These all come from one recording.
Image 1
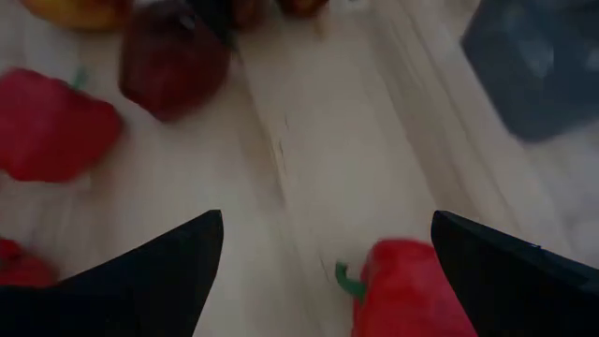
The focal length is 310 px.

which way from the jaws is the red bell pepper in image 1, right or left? Left
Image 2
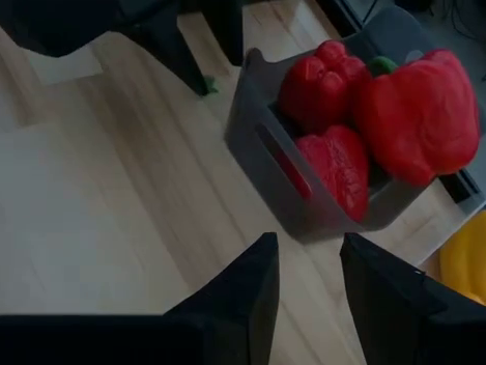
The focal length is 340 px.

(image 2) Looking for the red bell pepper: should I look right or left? Right
